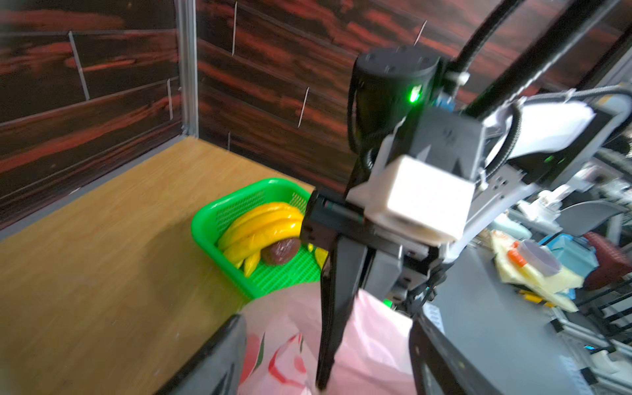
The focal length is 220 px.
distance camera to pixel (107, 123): 49.3 centimeters.
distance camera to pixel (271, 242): 42.5 centimeters.
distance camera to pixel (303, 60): 59.3 centimeters.
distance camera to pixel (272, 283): 45.2 centimeters.
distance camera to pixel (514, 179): 35.3 centimeters.
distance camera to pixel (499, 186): 36.6 centimeters.
